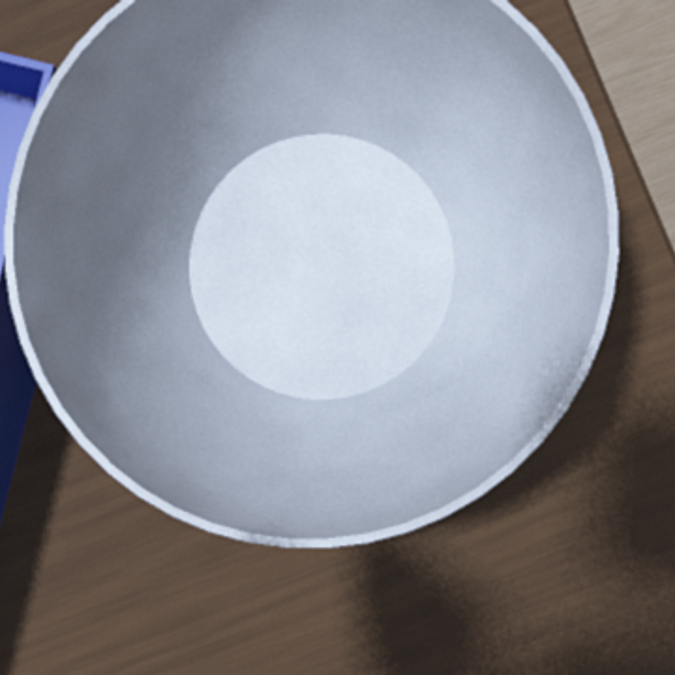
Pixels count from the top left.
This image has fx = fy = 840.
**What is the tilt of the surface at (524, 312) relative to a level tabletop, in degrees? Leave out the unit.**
67

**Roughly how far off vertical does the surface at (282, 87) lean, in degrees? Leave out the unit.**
27

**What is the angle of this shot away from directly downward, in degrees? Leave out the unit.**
2

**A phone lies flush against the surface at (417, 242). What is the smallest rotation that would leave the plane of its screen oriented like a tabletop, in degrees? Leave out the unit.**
0

